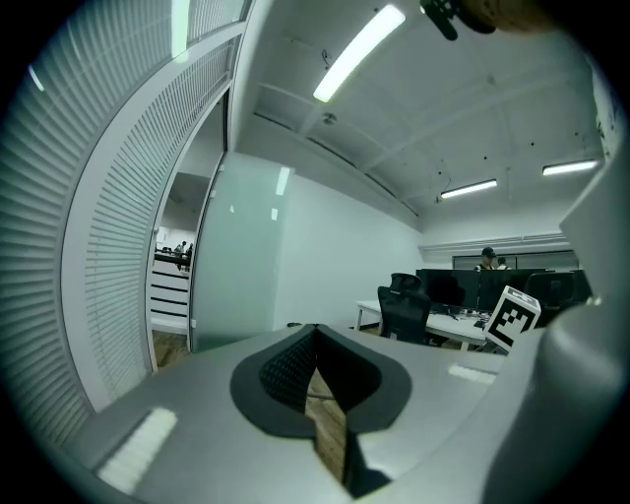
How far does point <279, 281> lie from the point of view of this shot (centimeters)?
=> ~195.1 cm.
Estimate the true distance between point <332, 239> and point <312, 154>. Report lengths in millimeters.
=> ~1699 mm.
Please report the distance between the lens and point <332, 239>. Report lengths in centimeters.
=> ~243.4 cm.
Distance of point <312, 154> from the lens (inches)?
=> ~98.7 in.
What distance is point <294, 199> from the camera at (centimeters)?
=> ~218.1 cm.
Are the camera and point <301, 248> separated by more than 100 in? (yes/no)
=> No.
